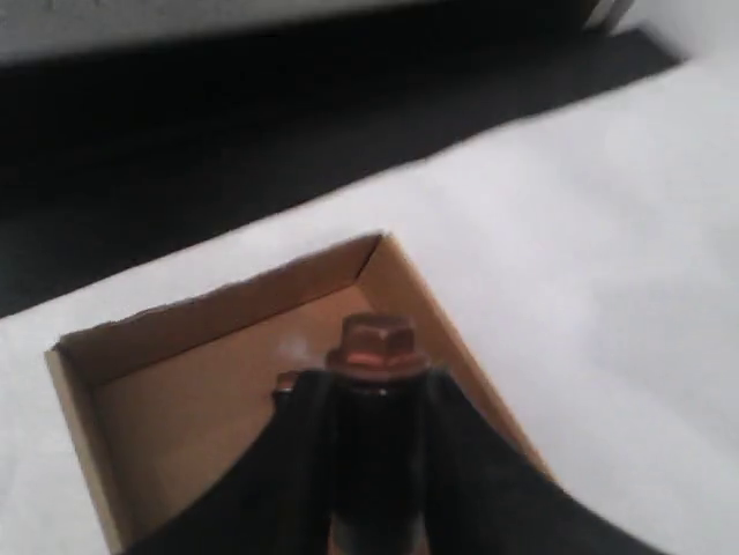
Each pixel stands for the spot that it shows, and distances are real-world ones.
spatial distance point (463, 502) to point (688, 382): 23.8 cm
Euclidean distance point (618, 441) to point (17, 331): 24.8 cm
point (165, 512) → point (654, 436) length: 20.4 cm
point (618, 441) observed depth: 25.0 cm
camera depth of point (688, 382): 26.7 cm
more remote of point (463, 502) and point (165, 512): point (165, 512)
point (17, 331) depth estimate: 21.7 cm
